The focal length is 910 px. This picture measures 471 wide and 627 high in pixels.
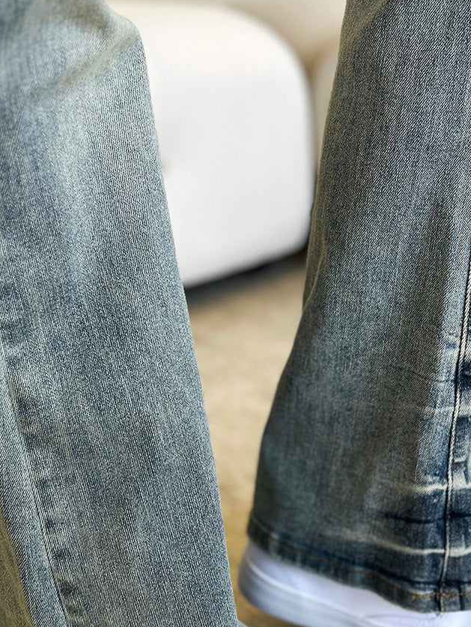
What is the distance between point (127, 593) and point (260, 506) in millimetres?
159

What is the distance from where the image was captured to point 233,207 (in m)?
1.14

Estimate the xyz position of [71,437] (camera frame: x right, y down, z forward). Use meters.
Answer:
(-0.07, 0.06, 0.42)

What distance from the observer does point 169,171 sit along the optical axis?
1.06m

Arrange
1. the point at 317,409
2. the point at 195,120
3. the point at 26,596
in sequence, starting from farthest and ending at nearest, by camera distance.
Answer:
the point at 195,120 > the point at 317,409 > the point at 26,596

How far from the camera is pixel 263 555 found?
593 millimetres

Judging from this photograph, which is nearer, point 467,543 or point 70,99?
point 70,99

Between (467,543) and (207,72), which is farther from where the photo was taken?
(207,72)

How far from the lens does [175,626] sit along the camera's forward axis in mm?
451

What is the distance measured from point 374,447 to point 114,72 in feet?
0.85

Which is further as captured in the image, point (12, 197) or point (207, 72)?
point (207, 72)

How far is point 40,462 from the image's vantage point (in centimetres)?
42

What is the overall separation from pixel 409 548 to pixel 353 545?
1.6 inches

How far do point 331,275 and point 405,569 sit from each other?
18cm

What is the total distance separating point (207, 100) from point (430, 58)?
2.12 feet

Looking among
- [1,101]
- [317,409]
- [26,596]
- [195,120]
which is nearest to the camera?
[1,101]

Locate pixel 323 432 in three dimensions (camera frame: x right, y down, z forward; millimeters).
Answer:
(52, 70, 536)

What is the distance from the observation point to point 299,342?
1.75 ft

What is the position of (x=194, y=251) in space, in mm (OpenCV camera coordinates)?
(-51, -77, 1120)

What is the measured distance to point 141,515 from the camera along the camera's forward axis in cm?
43

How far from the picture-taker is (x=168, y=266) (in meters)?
0.41

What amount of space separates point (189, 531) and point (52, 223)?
164 millimetres

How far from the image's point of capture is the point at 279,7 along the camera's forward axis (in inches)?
51.6
